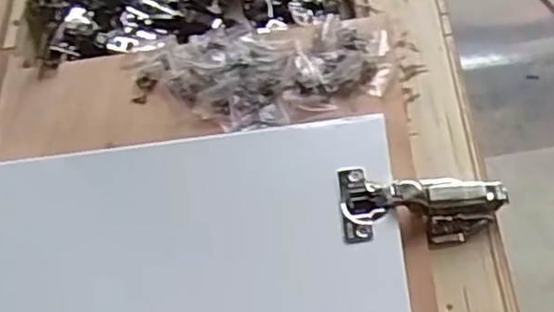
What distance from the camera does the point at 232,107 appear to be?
1.984 ft

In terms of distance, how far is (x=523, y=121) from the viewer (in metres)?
1.57

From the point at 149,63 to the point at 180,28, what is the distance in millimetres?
80

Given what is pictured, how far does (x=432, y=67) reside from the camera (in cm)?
62.7

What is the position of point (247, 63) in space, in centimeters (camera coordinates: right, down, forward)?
(-2.6, -8.2, 62.3)

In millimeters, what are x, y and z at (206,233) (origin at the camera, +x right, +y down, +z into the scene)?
(-73, 81, 731)

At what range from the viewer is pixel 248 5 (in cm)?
76.2

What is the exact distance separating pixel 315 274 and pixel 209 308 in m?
0.12

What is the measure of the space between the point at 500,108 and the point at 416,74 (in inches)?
41.60

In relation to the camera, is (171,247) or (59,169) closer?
(59,169)

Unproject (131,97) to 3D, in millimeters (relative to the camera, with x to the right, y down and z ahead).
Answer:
(-134, -54, 645)

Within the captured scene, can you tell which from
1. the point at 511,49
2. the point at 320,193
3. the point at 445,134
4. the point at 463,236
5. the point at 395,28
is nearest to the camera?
the point at 463,236

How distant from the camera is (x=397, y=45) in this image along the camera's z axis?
635 millimetres

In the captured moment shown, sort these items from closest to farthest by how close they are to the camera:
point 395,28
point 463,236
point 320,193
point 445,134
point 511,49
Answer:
point 463,236
point 445,134
point 395,28
point 320,193
point 511,49

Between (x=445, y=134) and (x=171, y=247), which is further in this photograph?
(x=171, y=247)

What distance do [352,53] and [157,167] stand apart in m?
0.22

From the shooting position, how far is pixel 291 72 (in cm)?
61.2

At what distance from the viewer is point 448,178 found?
0.55 m

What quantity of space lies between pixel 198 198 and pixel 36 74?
0.645 ft

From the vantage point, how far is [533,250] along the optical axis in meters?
1.39

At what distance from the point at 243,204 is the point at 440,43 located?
252 mm

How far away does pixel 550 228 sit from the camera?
1419 millimetres

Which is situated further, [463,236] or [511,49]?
[511,49]
